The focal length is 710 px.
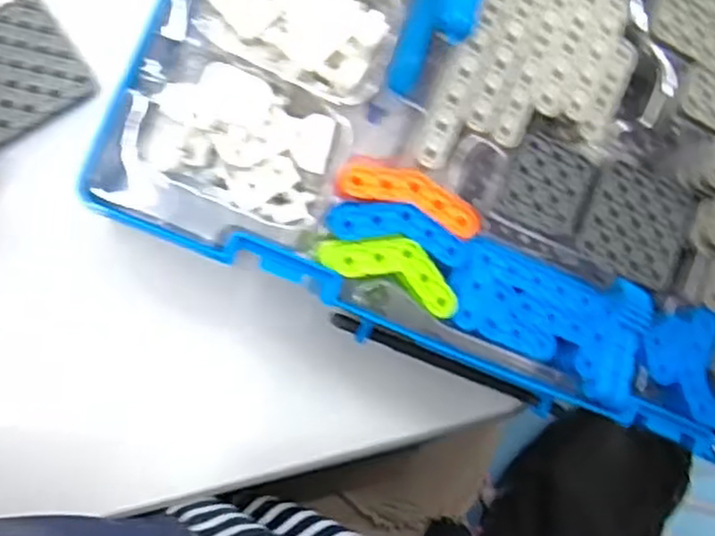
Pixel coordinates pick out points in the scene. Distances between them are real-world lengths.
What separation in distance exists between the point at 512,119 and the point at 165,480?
0.236m

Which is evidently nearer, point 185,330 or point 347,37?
point 347,37

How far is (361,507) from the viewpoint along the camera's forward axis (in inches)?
19.57

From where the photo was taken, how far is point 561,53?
1.018ft

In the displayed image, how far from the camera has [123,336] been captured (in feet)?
1.127

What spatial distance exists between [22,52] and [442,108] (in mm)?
185

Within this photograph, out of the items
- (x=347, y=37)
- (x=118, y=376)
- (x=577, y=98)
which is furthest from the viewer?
(x=118, y=376)

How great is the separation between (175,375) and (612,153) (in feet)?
0.764

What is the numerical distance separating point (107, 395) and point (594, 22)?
0.283 m

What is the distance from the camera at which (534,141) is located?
323 millimetres

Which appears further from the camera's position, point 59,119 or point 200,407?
point 200,407

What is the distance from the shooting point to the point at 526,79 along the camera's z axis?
30.8 cm

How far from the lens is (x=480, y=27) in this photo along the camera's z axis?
0.994ft

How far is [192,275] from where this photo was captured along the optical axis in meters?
0.345

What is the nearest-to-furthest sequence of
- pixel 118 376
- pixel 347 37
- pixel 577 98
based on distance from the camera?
pixel 347 37 < pixel 577 98 < pixel 118 376

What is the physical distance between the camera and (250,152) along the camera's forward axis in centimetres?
28.6

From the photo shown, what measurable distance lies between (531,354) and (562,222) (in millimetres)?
63

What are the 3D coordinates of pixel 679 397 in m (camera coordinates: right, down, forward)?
(0.148, 0.059, 0.328)

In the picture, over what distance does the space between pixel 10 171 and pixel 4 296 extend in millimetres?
57

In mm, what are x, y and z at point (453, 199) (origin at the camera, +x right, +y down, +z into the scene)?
(41, -29, 302)

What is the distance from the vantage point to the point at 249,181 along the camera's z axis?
293 millimetres

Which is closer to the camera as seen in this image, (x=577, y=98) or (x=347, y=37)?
(x=347, y=37)

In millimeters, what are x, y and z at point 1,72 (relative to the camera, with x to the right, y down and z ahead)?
(-155, -85, 310)
